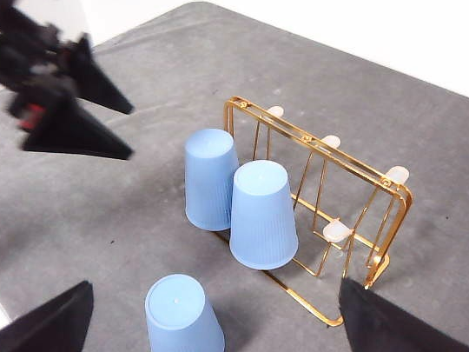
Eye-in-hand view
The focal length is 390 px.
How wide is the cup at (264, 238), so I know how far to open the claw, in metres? 0.067 metres
